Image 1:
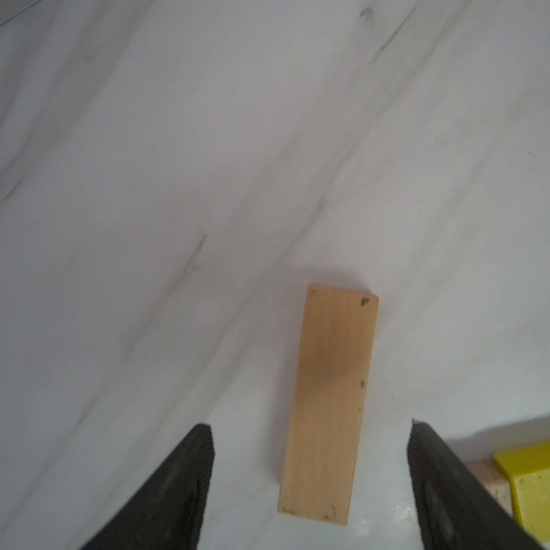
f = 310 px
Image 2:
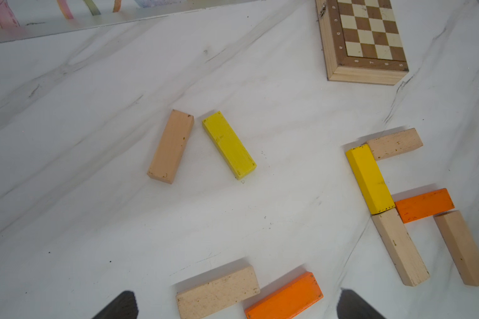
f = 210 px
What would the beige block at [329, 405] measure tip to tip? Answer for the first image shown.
approximately 90 mm
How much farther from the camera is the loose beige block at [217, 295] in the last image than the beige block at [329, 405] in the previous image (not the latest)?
104 mm
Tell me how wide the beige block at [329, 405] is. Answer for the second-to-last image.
approximately 29 mm
